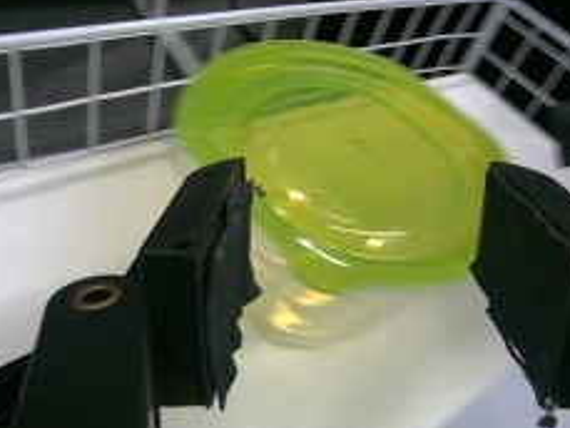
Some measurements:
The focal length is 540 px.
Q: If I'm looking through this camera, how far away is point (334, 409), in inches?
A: 6.8
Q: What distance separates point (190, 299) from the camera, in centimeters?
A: 7.5
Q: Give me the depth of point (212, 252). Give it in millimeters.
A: 80
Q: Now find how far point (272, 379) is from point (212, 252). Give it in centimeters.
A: 10.4
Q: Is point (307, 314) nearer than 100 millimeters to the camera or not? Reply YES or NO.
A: NO
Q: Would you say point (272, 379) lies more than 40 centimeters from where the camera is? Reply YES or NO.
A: NO
